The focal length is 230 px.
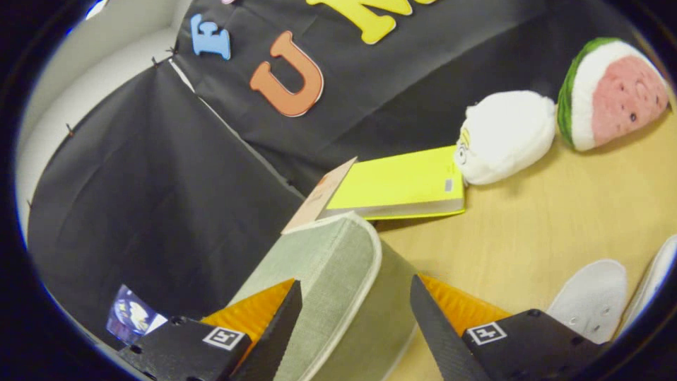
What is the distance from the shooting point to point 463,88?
0.456 metres

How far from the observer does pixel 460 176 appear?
347mm

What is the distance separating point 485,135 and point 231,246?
38.36 inches

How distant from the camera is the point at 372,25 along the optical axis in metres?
0.433

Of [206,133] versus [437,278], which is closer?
[437,278]

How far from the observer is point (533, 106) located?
220mm

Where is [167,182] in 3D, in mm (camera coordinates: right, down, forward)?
(-753, -33, 788)

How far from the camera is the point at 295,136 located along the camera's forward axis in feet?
2.756

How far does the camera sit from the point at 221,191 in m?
0.904

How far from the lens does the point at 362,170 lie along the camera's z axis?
1.690 ft

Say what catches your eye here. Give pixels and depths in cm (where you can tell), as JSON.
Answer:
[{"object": "white plush toy", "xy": [506, 135], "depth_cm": 24.7}, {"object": "black cloth wall", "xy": [165, 208], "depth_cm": 76.6}, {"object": "yellow booklet", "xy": [402, 184], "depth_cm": 41.0}, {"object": "watermelon plush", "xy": [612, 93]}, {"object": "table", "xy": [554, 229]}]

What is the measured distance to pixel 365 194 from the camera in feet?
1.437

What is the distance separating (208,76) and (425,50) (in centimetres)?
93.7

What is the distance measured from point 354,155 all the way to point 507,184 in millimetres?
549

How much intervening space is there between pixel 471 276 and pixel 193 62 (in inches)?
53.39

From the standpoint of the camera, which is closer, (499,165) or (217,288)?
(499,165)

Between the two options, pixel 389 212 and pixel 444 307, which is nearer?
pixel 444 307

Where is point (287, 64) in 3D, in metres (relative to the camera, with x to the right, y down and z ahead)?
(-0.180, -0.476, 0.635)
